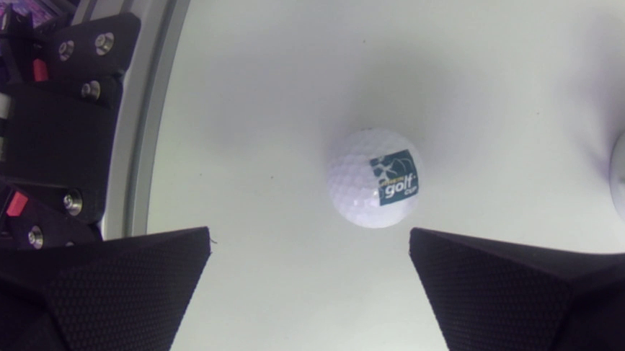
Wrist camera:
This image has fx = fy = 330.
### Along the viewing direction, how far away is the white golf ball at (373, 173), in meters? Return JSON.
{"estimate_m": 0.123}

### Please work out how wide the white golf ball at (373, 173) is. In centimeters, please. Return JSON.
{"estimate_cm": 3.6}

